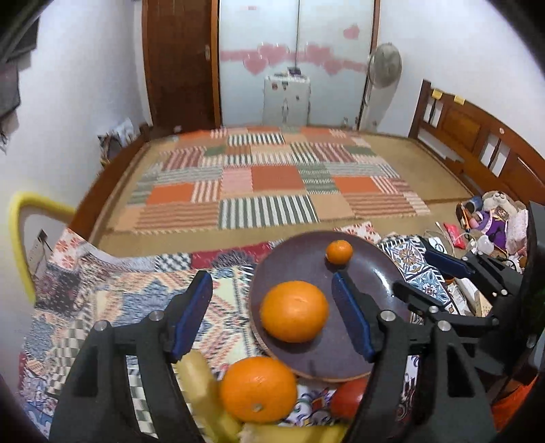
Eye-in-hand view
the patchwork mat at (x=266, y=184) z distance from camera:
73.1 centimetres.
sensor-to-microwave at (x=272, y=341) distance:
No microwave in view.
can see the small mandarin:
Yes.
